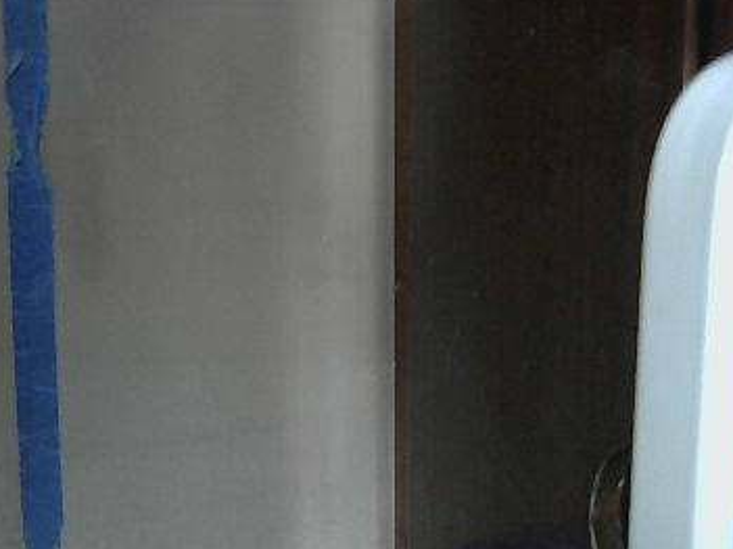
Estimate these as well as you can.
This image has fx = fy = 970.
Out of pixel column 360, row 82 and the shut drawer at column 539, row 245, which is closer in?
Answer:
I'd say the shut drawer at column 539, row 245.
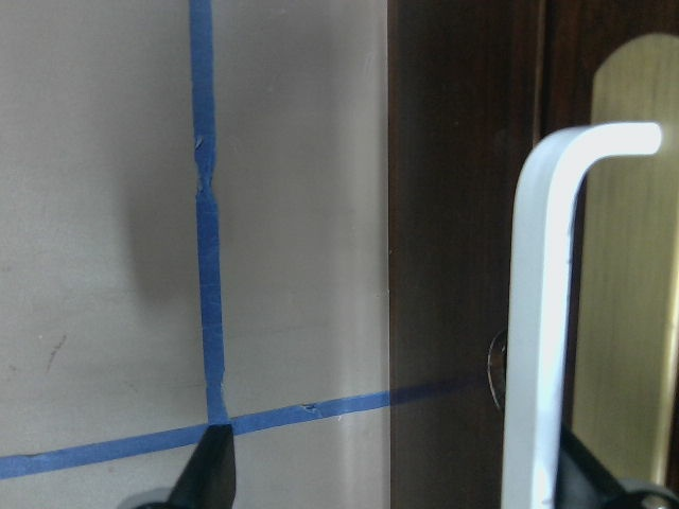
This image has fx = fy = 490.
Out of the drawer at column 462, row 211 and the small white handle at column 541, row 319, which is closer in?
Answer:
I'd say the small white handle.
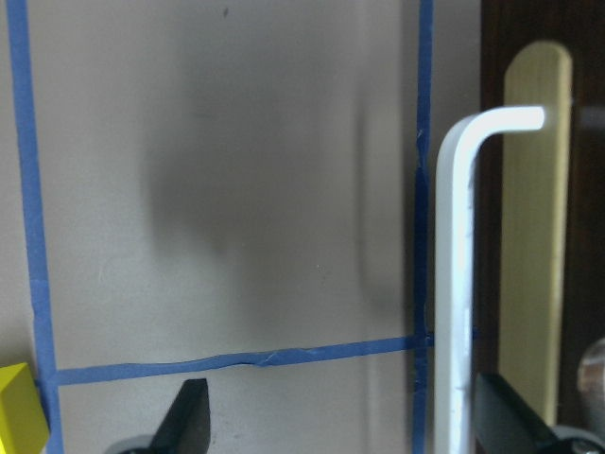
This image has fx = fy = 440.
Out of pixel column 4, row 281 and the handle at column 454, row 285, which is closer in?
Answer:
I'd say the handle at column 454, row 285.
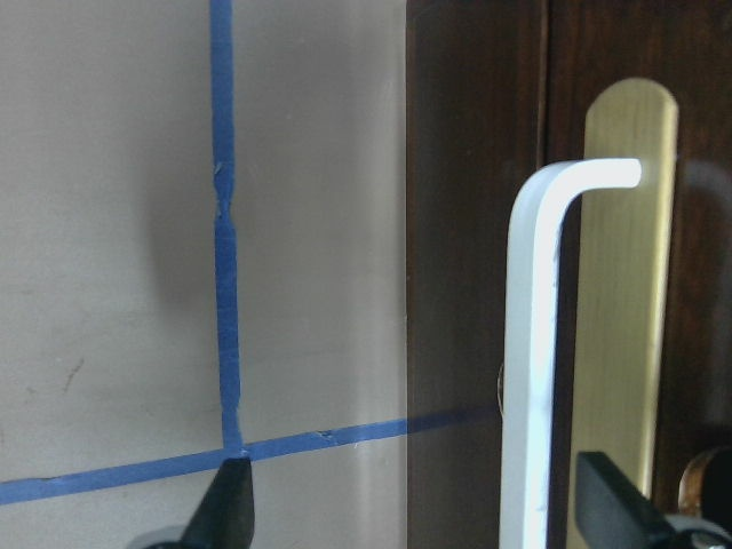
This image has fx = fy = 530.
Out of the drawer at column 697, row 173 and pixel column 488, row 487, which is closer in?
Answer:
I'd say the drawer at column 697, row 173.
